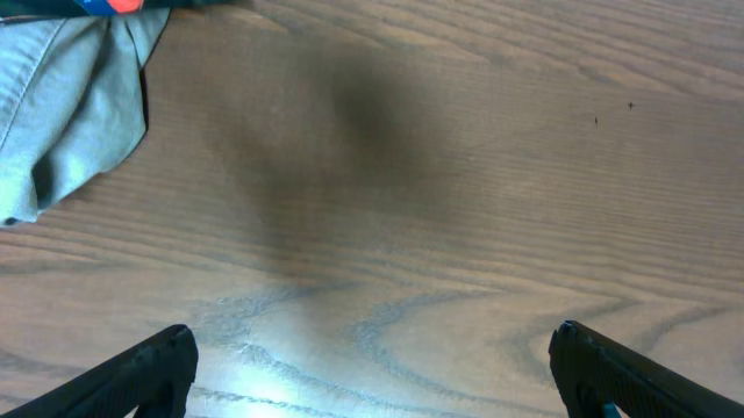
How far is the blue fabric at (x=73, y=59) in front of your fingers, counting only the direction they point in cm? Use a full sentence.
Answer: Along where the gripper points, the separation between its tips and the blue fabric at (x=73, y=59) is 15.7 cm.
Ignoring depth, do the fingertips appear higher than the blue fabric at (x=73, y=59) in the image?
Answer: No.
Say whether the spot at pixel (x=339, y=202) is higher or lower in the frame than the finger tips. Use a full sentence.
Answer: In the frame, the spot at pixel (x=339, y=202) appears higher than the finger tips.
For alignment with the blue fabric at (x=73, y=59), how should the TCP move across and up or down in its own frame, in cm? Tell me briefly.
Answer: Go 17.1 cm left and 5.5 cm up.
